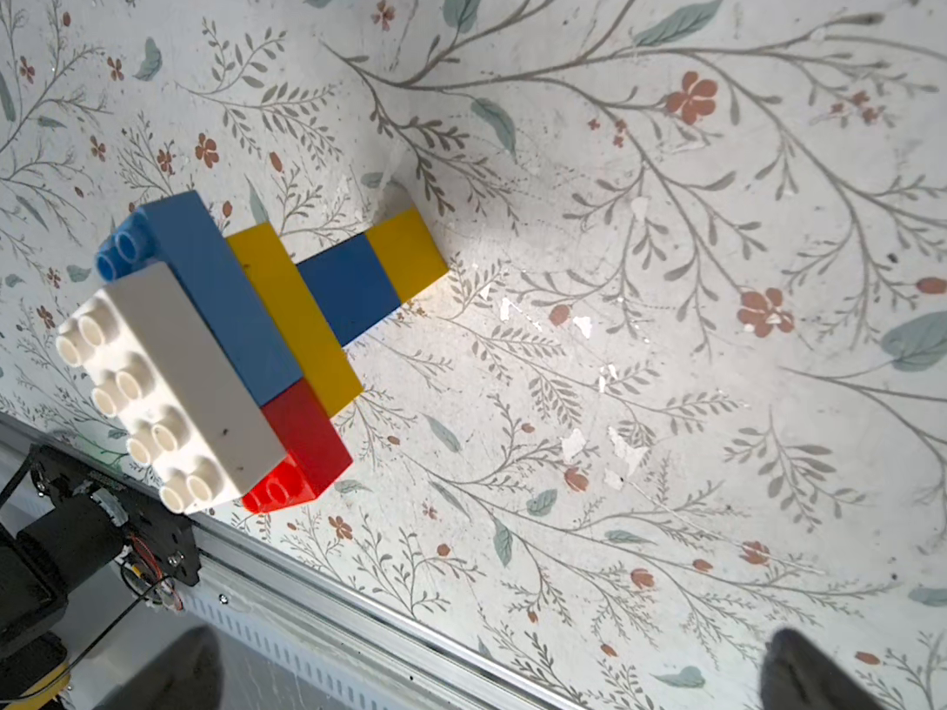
Suppose the camera were aimed squarely at the blue building block at pixel (344, 274). Which way, right or left, should it pan to center the white lego brick at pixel (136, 335)?
A) left
B) right
Answer: A) left
Turn the photo upside down with a half-turn. Is the white lego brick at pixel (136, 335) then to the right or left of the blue building block at pixel (344, 274)?
A) left
B) right
Answer: B) right
